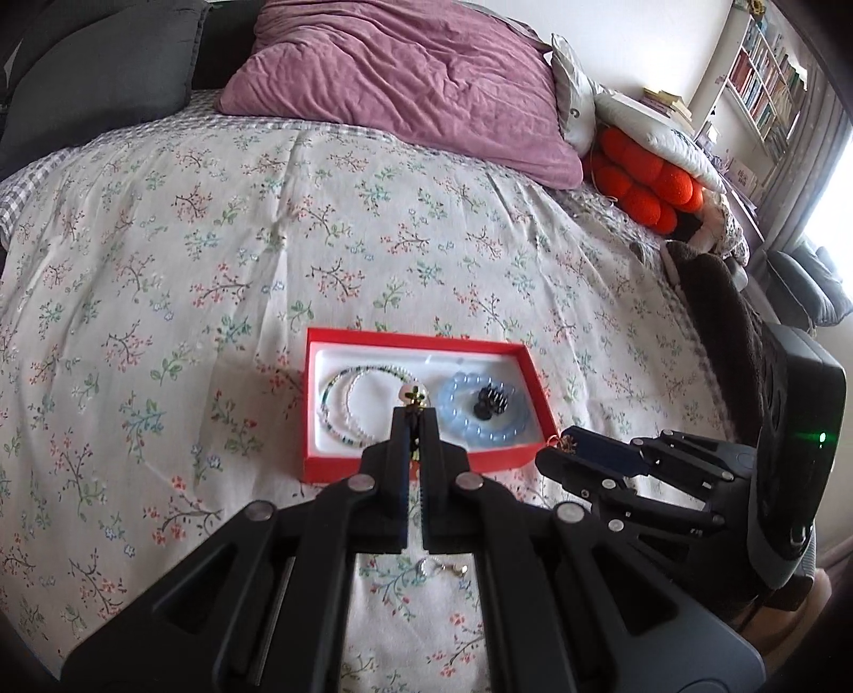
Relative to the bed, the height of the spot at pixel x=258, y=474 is 0.0 cm.
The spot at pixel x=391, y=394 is 2.8 cm above the bed.
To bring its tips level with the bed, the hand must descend 10.9 cm.
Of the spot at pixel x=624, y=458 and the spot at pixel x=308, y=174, the spot at pixel x=624, y=458 is higher.
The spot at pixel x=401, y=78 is 12.8 cm above the bed.
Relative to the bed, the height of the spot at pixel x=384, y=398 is 2.8 cm.
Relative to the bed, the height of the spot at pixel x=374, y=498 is 14.6 cm.
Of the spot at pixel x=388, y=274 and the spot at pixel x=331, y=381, the spot at pixel x=388, y=274 is lower.
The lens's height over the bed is 22.9 cm.
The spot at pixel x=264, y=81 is 9.1 cm above the bed.
